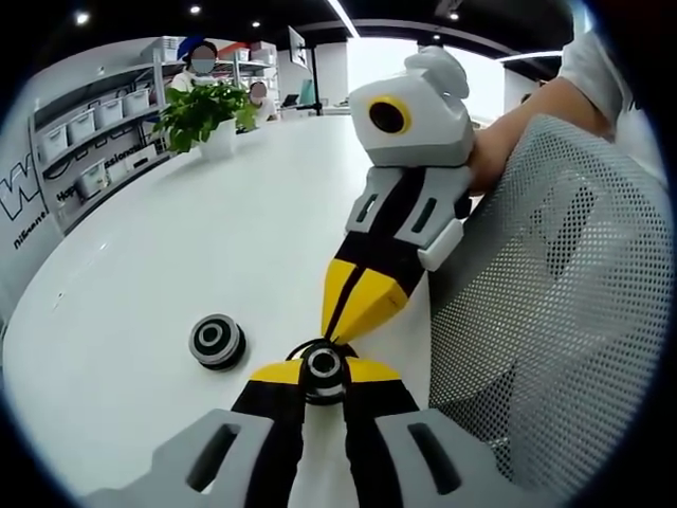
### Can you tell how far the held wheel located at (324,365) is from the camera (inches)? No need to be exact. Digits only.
5

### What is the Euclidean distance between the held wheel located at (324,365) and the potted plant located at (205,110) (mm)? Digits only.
736

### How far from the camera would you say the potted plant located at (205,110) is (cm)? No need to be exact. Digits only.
49

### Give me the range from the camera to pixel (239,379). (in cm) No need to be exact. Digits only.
13

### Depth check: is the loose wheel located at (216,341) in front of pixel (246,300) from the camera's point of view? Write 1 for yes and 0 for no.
1

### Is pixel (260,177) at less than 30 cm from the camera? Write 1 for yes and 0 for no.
0

